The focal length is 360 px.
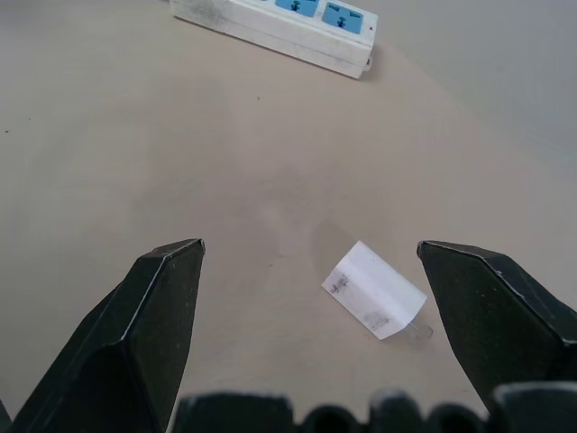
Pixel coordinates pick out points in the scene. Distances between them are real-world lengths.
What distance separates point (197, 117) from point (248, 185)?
0.065 meters

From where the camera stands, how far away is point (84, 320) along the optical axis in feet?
0.204

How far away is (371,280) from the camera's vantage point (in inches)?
7.14

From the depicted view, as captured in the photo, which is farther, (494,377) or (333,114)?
(333,114)

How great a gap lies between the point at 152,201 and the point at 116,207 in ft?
0.065

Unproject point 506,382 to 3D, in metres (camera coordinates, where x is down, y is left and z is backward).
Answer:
(0.032, -0.043, -0.068)

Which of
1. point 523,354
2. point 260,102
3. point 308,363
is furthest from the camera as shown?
point 260,102

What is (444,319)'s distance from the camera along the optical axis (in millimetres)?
91

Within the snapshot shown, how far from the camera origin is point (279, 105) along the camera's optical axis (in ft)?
0.907

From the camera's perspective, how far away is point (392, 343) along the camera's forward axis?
0.198 m

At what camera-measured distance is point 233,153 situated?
0.801ft

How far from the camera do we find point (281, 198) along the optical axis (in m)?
0.234

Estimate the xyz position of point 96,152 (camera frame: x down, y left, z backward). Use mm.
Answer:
(-40, 115, -219)

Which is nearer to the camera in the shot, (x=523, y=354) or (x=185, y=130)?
(x=523, y=354)

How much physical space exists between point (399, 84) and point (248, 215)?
0.198 metres

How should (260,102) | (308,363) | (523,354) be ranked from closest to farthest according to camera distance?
(523,354), (308,363), (260,102)

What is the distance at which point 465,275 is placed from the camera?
8.0 cm

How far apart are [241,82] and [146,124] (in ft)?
0.273

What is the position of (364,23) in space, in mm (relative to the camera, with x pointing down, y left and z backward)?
(-165, -70, -304)

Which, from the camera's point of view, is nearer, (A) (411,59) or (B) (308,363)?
(B) (308,363)

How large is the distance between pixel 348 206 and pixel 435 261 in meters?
0.150

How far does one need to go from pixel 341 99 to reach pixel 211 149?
0.121 metres

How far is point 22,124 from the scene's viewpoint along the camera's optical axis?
21.7cm
